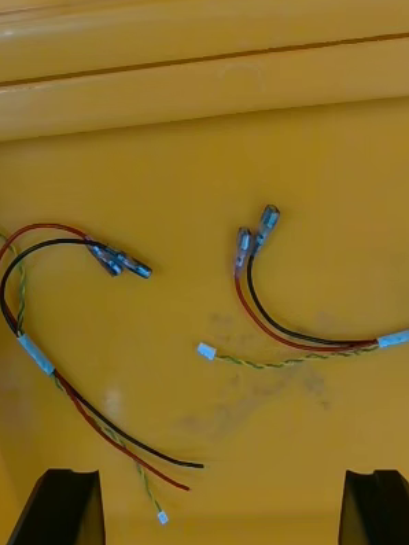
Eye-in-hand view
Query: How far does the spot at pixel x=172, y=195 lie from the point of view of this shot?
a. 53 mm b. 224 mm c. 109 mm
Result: b
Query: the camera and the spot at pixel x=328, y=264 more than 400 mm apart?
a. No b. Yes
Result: a
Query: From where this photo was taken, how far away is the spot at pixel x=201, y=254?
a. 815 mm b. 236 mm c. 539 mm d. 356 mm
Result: b
